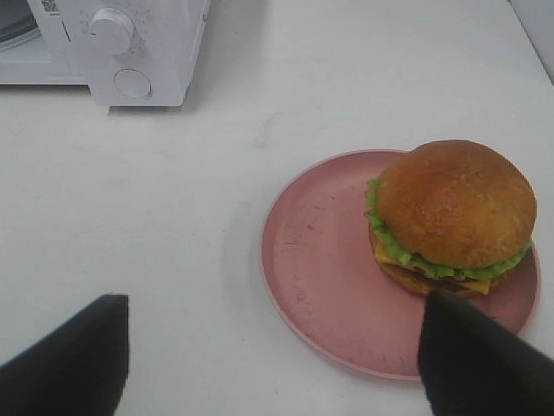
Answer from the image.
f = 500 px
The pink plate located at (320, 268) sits 40.3 centimetres from the camera.
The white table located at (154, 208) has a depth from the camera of 45.6 centimetres.
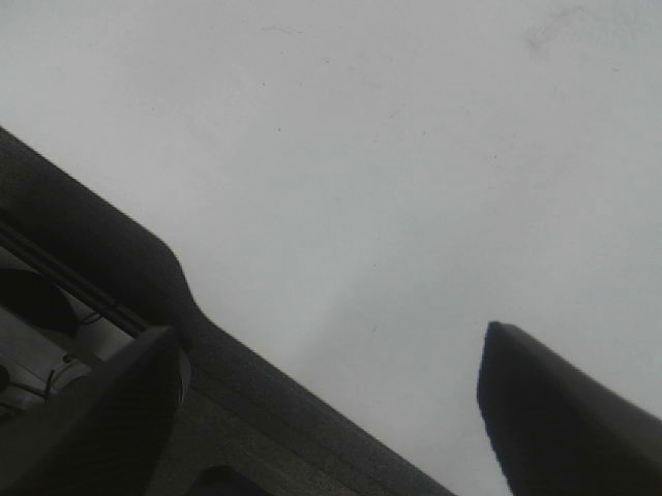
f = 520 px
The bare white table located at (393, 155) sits 36.2 centimetres from the camera.
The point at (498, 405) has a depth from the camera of 11.2 centimetres.
